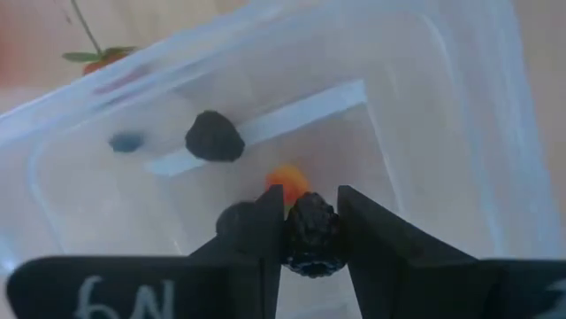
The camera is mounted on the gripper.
[request] closest to cam between the point at x=210, y=211 and the point at x=437, y=94?
[reply] The point at x=437, y=94.
[request] closest to cam between the point at x=55, y=134 and the point at x=103, y=283?
[reply] The point at x=103, y=283.
[request] camera to the point at x=265, y=25 distance pls
Give it in m.
[reply] About 0.131 m.
[request] How much distance separates the camera from the point at x=216, y=187 (m)?
[reply] About 0.151 m.
[request] Determine the distance from the point at x=216, y=187 to the point at x=103, y=283. Give it in m.
[reply] About 0.116 m.
[request] Report the depth value at the point at x=384, y=91. Give it in m.
[reply] About 0.132 m.
[request] Tell me how far it is between the point at x=384, y=91 and the point at x=55, y=134. Give it in m.
[reply] About 0.171 m.
